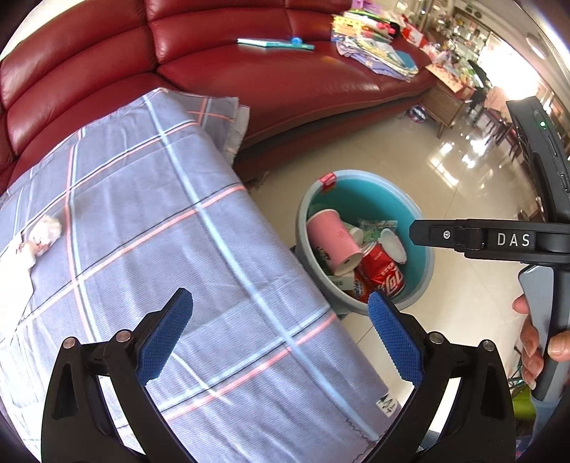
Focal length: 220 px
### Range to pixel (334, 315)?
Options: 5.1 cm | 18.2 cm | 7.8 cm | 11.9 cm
18.2 cm

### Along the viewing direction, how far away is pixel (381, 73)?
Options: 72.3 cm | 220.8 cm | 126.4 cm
72.3 cm

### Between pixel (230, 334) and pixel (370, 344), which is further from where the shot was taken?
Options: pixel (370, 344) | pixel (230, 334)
pixel (370, 344)

